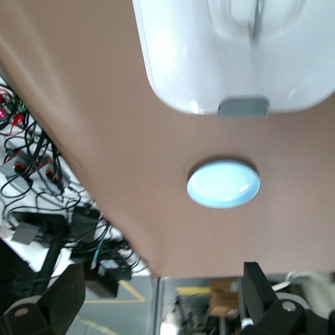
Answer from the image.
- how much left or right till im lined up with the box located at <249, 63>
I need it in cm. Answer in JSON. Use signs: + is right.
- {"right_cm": 9.0}
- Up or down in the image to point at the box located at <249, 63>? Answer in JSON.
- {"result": "up"}
